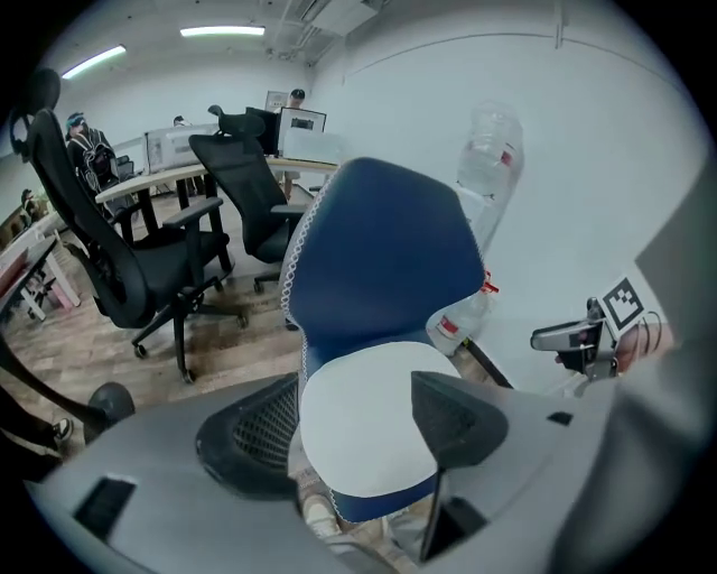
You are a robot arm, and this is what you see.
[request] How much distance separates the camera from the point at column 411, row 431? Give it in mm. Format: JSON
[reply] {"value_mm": 285}
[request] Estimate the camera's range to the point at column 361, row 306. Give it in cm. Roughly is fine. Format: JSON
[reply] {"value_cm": 34}
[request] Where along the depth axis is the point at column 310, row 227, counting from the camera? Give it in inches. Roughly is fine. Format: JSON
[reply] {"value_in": 9}
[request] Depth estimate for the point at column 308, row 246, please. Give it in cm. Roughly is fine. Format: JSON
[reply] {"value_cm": 22}
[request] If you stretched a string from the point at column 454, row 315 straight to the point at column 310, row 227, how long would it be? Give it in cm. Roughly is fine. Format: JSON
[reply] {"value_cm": 93}
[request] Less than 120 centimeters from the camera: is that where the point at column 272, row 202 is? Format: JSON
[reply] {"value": true}
